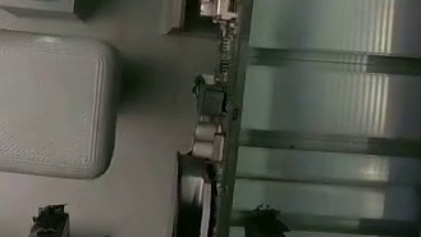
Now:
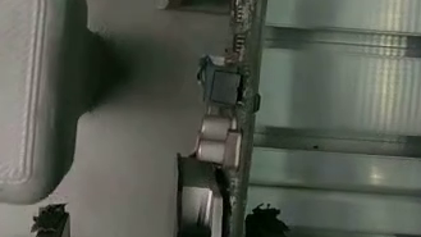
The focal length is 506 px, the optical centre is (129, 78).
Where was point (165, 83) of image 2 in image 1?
[167, 94]
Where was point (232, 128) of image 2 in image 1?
[218, 132]
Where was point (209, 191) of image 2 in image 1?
[201, 179]
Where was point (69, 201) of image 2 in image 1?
[89, 191]
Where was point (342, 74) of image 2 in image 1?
[313, 86]
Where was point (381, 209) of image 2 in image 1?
[345, 197]
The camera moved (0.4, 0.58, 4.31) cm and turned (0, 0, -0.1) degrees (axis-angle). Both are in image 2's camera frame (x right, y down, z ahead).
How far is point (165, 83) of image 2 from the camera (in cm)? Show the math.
Match in image 1: (167, 94)
Lens distortion: small
Corrected for the turn = (167, 94) rotated by (0, 0, 0.1) degrees = (167, 94)
Shift in y = 94 - 83 = 11 px
Pixels from centre = 94 - 78 = 16 px
Depth = (focal length · move down - pixels from centre · move ahead) / shift = (506 · 0.58 - 16 · 4.31) / 11 = (293.48 - 68.96) / 11 = 224.52 / 11 = 20.4 cm
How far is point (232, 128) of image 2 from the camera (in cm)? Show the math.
Match in image 1: (218, 132)
Lens distortion: small
Corrected for the turn = (218, 132) rotated by (0, 0, 0.1) degrees = (218, 132)
Shift in x = 218 - 232 = -14 px
Pixels from centre = 218 - 129 = 89 px
Depth = (focal length · move right - pixels from centre · move ahead) / shift = (506 · 0.4 - 89 · 4.31) / (-14) = (202.4 - 383.59) / (-14) = -181.19 / (-14) = 12.9 cm
